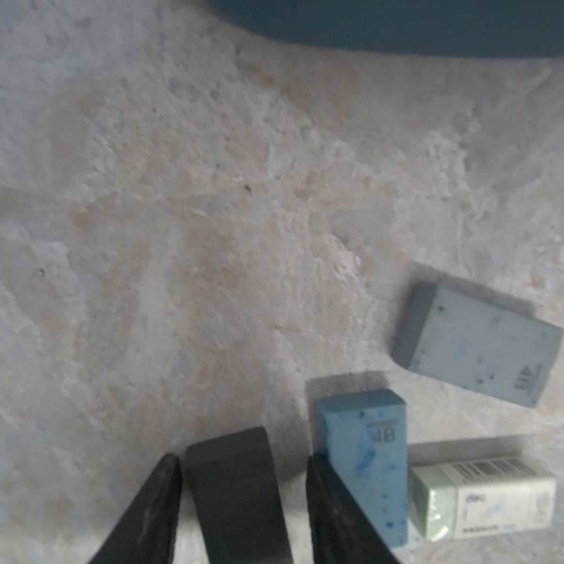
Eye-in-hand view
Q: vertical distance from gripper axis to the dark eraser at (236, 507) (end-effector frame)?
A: Looks like 0.2 in down.
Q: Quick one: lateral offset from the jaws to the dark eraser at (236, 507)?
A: About 0.1 in left, I think.
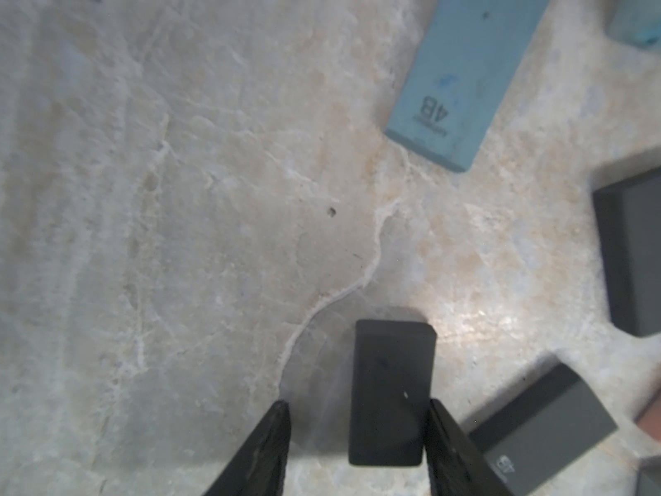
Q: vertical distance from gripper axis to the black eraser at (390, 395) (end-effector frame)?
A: Looks like 0.5 in up.
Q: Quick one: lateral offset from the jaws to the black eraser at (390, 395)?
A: About 0.4 in right, I think.
